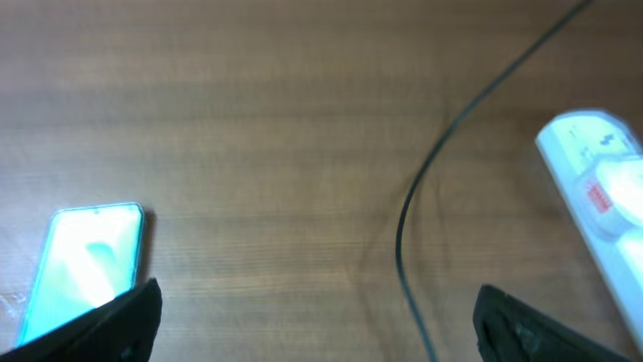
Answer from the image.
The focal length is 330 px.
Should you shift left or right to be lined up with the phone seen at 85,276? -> It's left for the phone seen at 85,276.
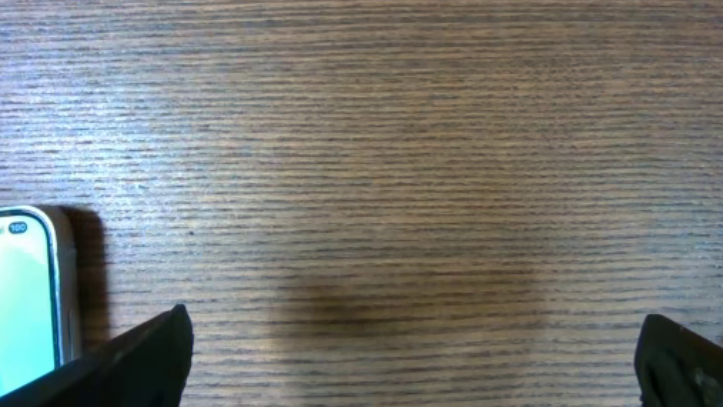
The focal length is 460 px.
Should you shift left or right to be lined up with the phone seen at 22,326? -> It's left for the phone seen at 22,326.
